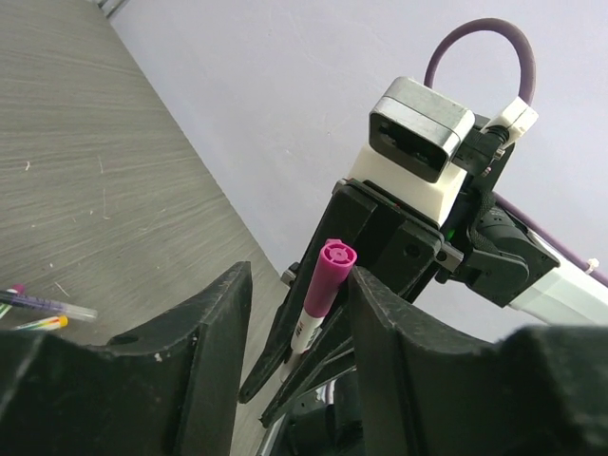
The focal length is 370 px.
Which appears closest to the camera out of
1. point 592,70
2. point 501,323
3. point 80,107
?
point 80,107

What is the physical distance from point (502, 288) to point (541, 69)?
0.477 m

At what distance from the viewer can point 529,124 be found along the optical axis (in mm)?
171

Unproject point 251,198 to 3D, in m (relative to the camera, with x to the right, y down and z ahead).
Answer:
(-0.104, -0.062, 0.734)

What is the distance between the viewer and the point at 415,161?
18.2 cm

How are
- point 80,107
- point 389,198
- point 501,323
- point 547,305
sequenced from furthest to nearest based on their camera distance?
point 501,323, point 80,107, point 547,305, point 389,198

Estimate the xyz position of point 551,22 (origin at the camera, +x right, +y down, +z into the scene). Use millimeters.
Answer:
(376, -315, 560)

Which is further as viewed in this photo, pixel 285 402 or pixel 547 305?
pixel 547 305

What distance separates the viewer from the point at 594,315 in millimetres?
320

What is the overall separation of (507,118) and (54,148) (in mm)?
444

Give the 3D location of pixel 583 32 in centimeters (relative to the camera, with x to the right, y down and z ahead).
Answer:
(42.0, -29.6, 55.4)

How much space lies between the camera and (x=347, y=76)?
0.642m

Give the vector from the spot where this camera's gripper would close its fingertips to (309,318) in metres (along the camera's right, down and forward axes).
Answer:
(0.004, 0.020, 0.004)

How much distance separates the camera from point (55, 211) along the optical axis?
370 mm

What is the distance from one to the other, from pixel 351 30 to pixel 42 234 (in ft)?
1.787

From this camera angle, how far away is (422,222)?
0.192m

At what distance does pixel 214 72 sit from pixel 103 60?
186 millimetres

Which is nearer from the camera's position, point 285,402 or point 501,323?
point 285,402

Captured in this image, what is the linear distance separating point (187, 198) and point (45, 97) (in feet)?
0.716

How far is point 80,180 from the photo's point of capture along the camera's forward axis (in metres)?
0.417

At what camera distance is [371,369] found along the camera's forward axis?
91 millimetres

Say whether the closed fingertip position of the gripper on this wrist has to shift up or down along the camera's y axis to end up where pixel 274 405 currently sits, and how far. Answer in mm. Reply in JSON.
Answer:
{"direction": "down", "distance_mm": 68}

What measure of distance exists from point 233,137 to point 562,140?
56.7cm

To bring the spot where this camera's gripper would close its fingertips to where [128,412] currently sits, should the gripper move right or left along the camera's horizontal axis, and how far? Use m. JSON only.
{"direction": "left", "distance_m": 0.021}

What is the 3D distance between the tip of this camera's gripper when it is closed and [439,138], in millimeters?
83

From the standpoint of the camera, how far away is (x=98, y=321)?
1.139ft

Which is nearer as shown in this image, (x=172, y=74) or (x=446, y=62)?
(x=446, y=62)
